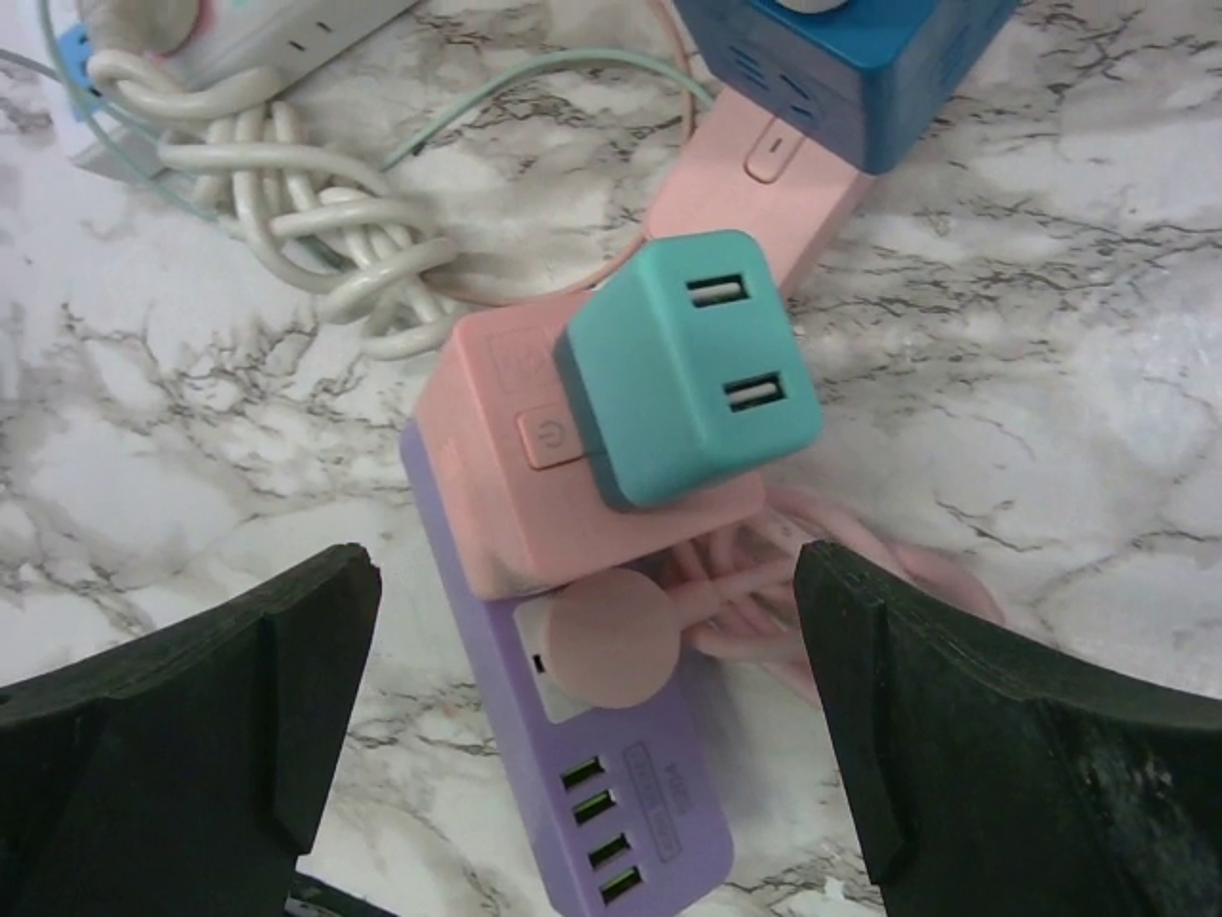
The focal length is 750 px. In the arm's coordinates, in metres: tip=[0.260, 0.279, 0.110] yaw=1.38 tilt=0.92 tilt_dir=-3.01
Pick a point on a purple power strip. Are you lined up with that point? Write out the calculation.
Purple power strip: pixel (613, 784)
Going straight down, the gripper lands at: (592, 559)
Gap right in the image ≈ -0.016 m (measured parallel to the ground, though from here the point appears right of the landing spot)
Gap up in the image ≈ -0.069 m
Image right, in the arm's axes = (cos(yaw), sin(yaw)) = (cos(1.38), sin(1.38)) = (0.190, 0.982)
Image up, in the arm's axes = (-sin(yaw), cos(yaw)) = (-0.982, 0.190)
Move = gap right * image right + gap up * image up = -0.016 * (0.190, 0.982) + (-0.069) * (-0.982, 0.190) = (0.065, -0.029) m
Goal = tip + move = (0.260, 0.279) + (0.065, -0.029) = (0.325, 0.250) m
Distance to move = sqrt(0.065^2 + (-0.029)^2) = 0.071 m
Lined up (within 0.02 m)? 0.071 >= 0.02, so no
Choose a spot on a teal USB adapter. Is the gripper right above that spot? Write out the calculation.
Teal USB adapter: pixel (690, 390)
Going straight down, the gripper lands at: (592, 559)
Gap right in the image ≈ 0.028 m
Gap up in the image ≈ 0.032 m
Image right, in the arm's axes = (cos(yaw), sin(yaw)) = (cos(1.38), sin(1.38)) = (0.190, 0.982)
Image up, in the arm's axes = (-sin(yaw), cos(yaw)) = (-0.982, 0.190)
Move = gap right * image right + gap up * image up = 0.028 * (0.190, 0.982) + 0.032 * (-0.982, 0.190) = (-0.026, 0.034) m
Goal = tip + move = (0.260, 0.279) + (-0.026, 0.034) = (0.234, 0.313) m
Distance to move = sqrt((-0.026)^2 + 0.034^2) = 0.043 m
Lined up (within 0.02 m)? 0.043 >= 0.02, so no
